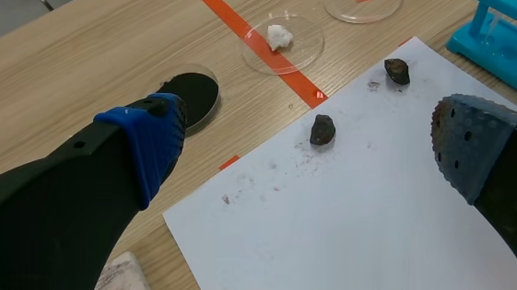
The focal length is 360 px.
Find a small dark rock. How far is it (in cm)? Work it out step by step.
Location: (323, 129)
Edges: (322, 115), (322, 145)
Size in the image = 145 - 115 = 30 px
True size ≈ 2.6 cm
Distance = focal length × true size / size in the image = 360 × 2.6 / 30 = 31.2 cm
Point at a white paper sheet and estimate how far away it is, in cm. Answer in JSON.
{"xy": [352, 233], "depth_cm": 27.1}
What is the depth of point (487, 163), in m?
0.09
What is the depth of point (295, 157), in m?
0.32
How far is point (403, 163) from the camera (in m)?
0.30
